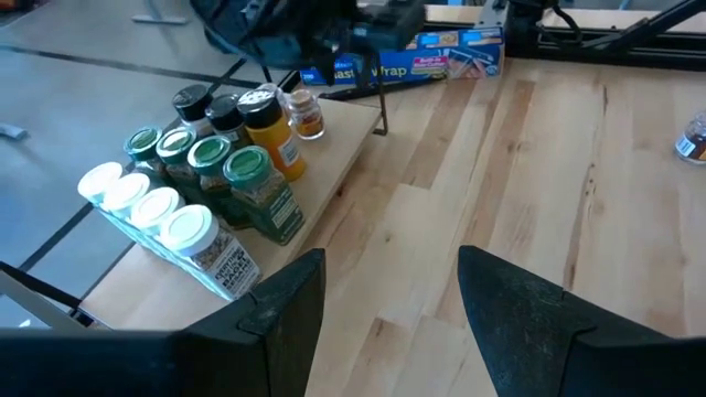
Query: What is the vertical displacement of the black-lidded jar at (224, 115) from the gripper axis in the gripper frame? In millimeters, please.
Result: 11 up
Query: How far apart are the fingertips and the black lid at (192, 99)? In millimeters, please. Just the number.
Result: 381
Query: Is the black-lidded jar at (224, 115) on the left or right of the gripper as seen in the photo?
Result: left
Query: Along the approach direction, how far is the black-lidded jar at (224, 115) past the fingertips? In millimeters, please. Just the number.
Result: 300
